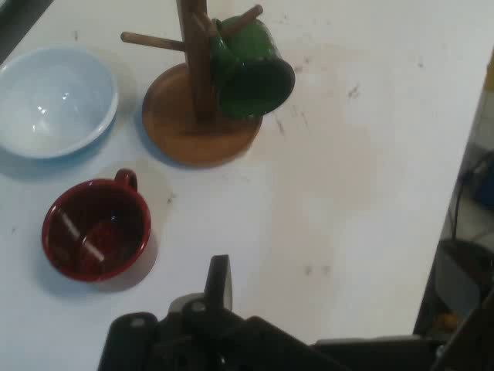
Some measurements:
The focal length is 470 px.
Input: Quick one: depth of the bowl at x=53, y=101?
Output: 22.5 inches
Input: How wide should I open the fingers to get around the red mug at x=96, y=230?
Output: 4.0 inches
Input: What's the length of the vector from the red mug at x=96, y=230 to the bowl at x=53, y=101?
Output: 6.9 inches
